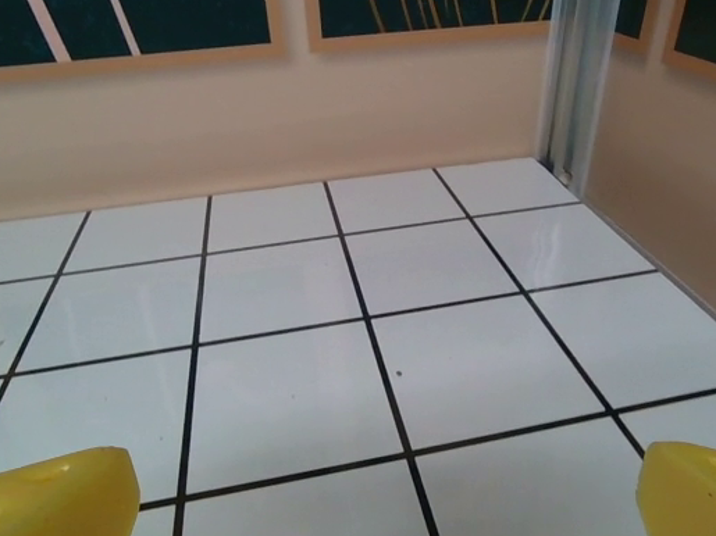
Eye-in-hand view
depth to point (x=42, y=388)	0.294 m
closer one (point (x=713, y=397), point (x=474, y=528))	point (x=474, y=528)
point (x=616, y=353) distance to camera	0.289 m
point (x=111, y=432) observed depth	0.266 m
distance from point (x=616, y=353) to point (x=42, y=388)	0.307 m
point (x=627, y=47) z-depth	0.448 m
